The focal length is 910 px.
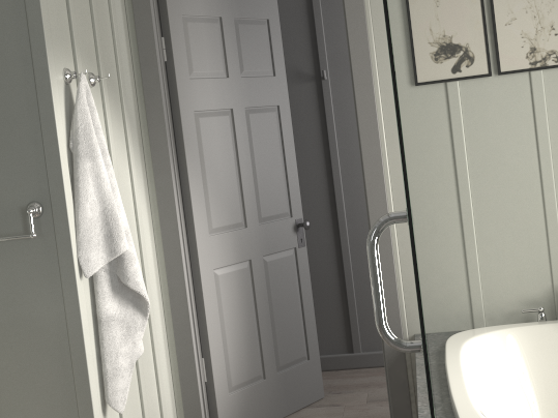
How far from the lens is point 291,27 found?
17.1 ft

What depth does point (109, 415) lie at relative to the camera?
10.7ft

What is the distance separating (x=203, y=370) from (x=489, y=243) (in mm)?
3241

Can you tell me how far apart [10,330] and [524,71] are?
2480mm

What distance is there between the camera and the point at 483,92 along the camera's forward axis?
1034 mm

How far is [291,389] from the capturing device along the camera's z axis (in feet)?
15.0

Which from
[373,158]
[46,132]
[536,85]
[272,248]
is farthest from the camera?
[272,248]

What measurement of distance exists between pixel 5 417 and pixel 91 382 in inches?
13.4

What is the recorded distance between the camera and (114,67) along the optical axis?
375 centimetres

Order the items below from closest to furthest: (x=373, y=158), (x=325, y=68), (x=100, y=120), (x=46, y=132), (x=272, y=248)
(x=46, y=132) < (x=100, y=120) < (x=373, y=158) < (x=272, y=248) < (x=325, y=68)

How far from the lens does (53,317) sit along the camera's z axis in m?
3.10

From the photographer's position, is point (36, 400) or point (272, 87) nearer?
point (36, 400)

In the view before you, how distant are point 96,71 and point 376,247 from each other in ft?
7.65

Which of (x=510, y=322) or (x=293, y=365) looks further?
(x=293, y=365)

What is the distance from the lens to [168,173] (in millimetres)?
4026

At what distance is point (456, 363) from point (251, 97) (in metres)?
3.48

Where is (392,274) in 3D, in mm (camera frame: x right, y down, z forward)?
(483, 279, 3932)

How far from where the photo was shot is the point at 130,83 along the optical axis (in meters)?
3.97

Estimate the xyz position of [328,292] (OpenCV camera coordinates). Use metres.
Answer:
(0.28, 0.48, 5.33)

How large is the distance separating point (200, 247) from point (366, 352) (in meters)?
1.61

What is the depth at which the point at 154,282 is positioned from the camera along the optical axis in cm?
401

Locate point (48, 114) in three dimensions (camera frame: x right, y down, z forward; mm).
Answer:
(-774, -318, 3032)

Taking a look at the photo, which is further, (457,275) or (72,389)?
(72,389)
